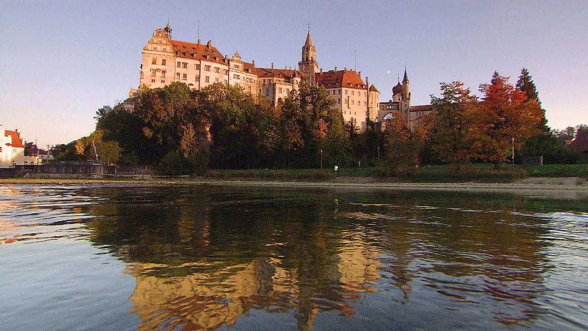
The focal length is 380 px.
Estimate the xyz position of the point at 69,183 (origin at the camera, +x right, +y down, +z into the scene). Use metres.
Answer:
(-35.46, 2.79, 59.28)

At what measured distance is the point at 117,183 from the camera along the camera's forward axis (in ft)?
194

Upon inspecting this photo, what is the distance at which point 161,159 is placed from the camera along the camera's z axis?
7950cm

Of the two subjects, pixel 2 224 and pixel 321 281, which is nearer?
pixel 321 281

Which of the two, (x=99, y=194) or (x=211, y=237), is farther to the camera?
(x=99, y=194)

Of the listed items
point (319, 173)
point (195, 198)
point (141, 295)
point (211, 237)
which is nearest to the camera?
point (141, 295)

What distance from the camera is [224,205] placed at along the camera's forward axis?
23859 millimetres

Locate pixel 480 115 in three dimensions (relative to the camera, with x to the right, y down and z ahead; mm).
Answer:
(27454, -7346, 55406)

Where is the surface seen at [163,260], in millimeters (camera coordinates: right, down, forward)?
(-3115, 2272, 8961)

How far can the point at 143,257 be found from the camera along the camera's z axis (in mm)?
9391

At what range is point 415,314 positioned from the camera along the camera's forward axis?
5.60 meters

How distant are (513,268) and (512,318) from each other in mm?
3415

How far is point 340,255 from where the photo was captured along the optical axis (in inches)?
383

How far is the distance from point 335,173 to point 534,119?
31.7 meters

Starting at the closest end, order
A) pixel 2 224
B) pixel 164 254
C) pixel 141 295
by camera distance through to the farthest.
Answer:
1. pixel 141 295
2. pixel 164 254
3. pixel 2 224

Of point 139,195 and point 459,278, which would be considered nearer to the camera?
point 459,278

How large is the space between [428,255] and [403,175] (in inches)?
2046

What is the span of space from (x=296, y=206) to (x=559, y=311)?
18185 mm

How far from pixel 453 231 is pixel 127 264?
10848 mm

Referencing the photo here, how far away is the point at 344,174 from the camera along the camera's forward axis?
6919 cm

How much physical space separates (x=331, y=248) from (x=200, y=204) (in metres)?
15.5

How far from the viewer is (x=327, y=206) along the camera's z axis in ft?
78.1

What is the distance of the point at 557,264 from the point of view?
8.80 m
